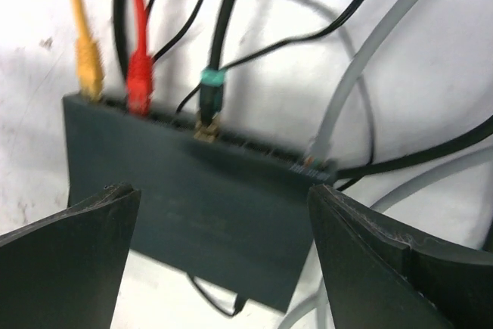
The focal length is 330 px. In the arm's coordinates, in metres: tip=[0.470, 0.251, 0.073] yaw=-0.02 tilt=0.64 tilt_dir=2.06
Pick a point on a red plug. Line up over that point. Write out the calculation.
Red plug: pixel (140, 64)
Going straight down, the gripper lands at: (236, 169)
Offset right in the picture: about -0.056 m
Offset up in the picture: about 0.051 m
Picture right, in the arm's axes = (cos(yaw), sin(yaw)) = (cos(-0.02), sin(-0.02)) = (1.000, -0.020)
Picture up, in the arm's axes = (-sin(yaw), cos(yaw)) = (0.020, 1.000)
Move = offset right * picture right + offset up * picture up = -0.056 * (1.000, -0.020) + 0.051 * (0.020, 1.000) = (-0.055, 0.052) m
Goal = tip + move = (0.470, 0.251) + (-0.055, 0.052) = (0.415, 0.303) m
Distance to move = sqrt((-0.055)^2 + 0.052^2) = 0.076 m
Lined up already (within 0.02 m)? 0.076 >= 0.02, so no
